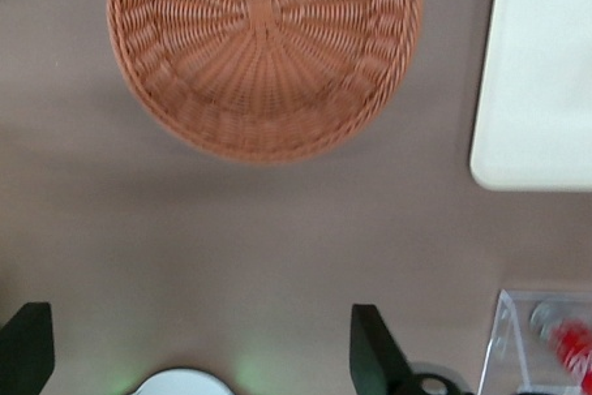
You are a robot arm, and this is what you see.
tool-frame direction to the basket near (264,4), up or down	Up
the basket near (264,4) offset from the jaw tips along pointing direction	14.6 inches
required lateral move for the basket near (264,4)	Right
